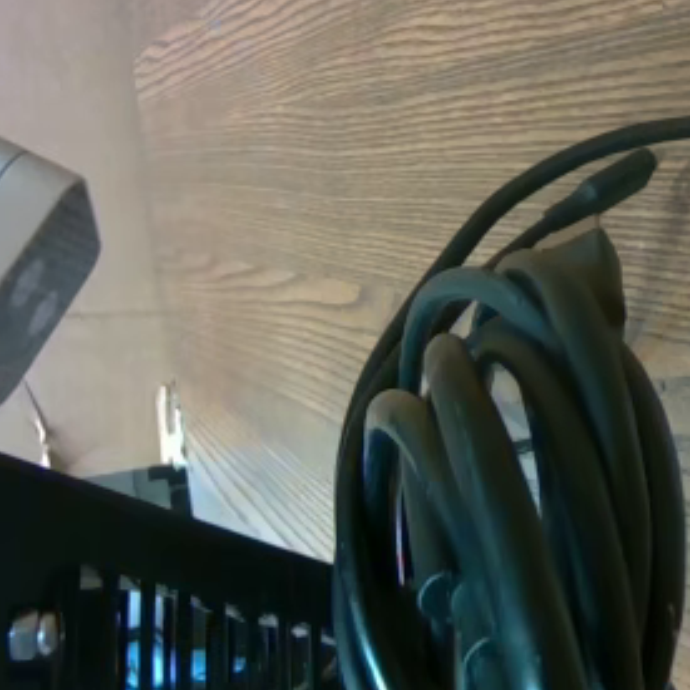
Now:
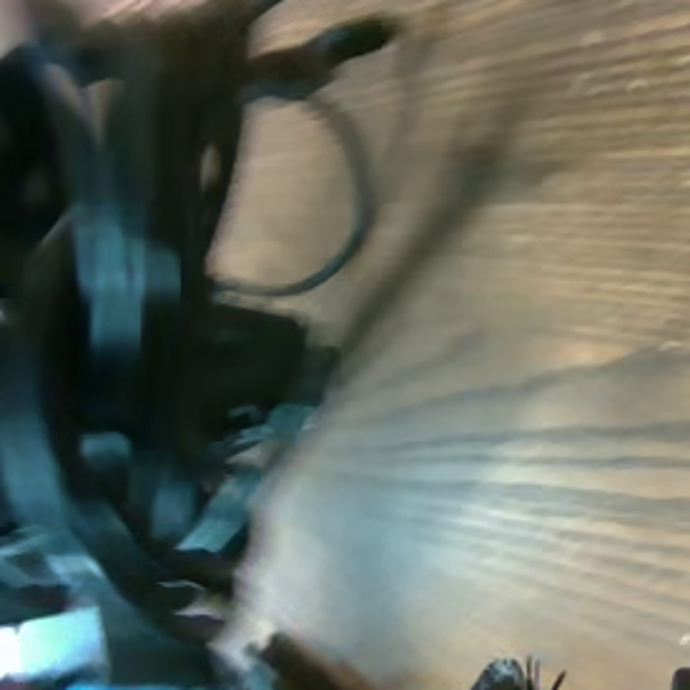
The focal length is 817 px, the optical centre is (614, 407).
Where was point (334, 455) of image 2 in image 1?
hidden
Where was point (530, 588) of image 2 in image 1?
hidden
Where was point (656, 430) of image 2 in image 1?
out of view
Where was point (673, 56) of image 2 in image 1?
out of view
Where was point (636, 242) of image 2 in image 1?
out of view
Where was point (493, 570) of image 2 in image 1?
hidden
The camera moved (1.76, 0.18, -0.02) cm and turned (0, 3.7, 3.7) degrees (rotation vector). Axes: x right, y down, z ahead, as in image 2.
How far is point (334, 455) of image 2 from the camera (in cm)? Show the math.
In image 1: hidden, so can't triangulate
Depth by eye ≈ 37.2 cm
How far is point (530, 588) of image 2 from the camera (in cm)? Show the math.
In image 1: hidden, so can't triangulate
Depth by eye ≈ 27.9 cm
